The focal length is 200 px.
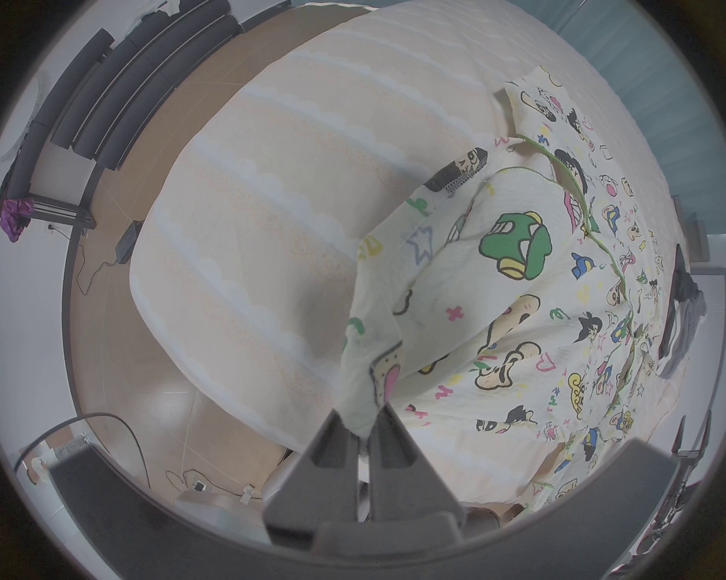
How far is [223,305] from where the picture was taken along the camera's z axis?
0.426ft

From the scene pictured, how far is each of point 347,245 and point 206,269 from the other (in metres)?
0.114

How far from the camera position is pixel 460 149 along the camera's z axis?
130 mm

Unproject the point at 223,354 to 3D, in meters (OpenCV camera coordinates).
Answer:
(-0.110, 0.051, 0.130)

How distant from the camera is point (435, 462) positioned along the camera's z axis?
0.134 metres

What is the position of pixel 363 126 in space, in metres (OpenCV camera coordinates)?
(0.000, -0.132, 0.130)

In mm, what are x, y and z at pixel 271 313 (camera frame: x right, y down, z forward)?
(-65, 17, 131)

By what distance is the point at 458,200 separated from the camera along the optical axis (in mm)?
111

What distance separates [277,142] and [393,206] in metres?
0.111

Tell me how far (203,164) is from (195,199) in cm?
3.6

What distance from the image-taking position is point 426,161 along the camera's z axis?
0.130m

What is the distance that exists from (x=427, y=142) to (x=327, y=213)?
10.1 cm

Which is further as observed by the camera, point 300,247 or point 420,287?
point 300,247

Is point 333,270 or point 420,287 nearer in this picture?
point 420,287

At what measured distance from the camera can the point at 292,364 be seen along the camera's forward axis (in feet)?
0.433

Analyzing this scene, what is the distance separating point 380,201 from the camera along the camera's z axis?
131mm

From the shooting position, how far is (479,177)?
112mm

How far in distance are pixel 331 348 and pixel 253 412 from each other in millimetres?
91

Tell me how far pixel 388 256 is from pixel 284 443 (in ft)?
0.569

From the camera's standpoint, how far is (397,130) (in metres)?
0.130
